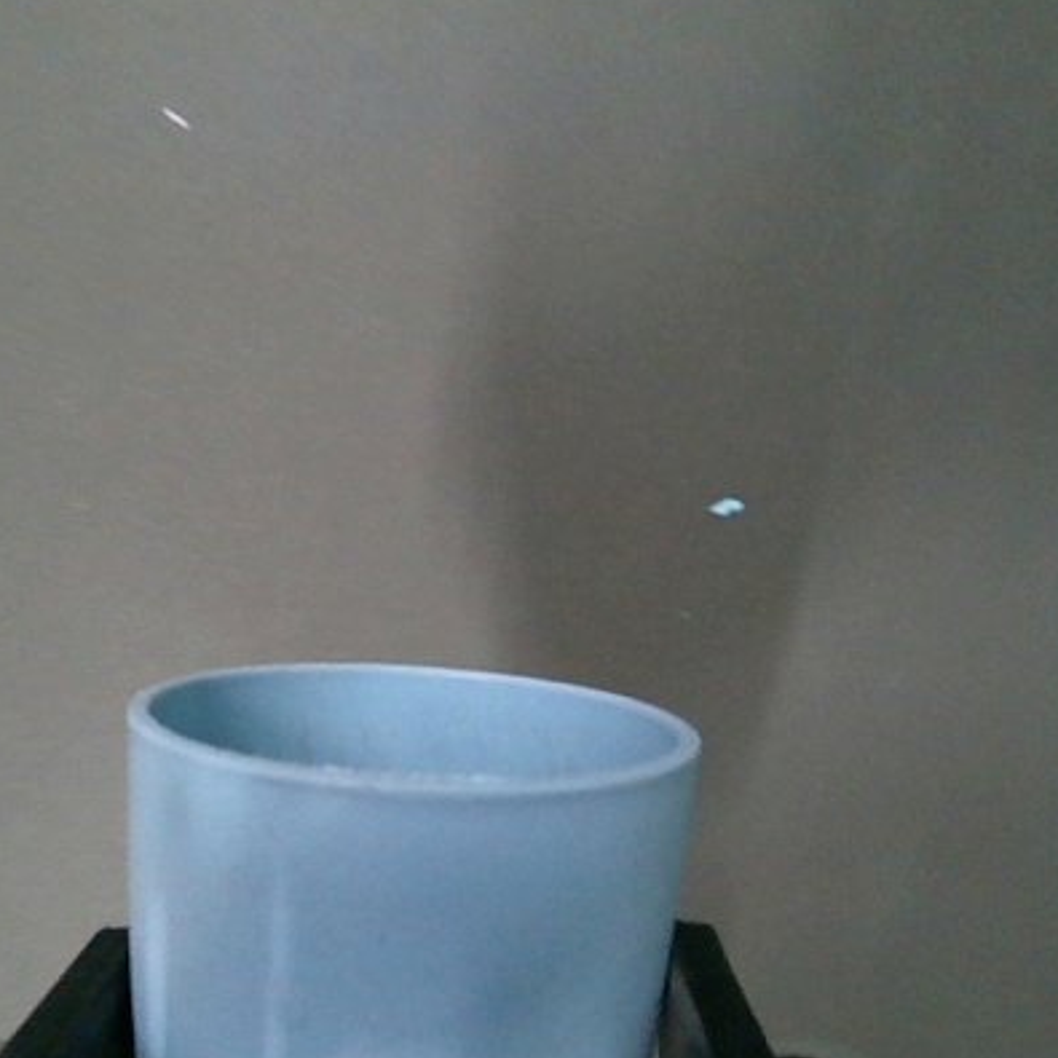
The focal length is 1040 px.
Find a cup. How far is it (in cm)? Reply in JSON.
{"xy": [405, 874], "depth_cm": 11.4}
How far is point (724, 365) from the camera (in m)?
0.25
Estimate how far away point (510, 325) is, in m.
0.25
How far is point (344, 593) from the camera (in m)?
0.27
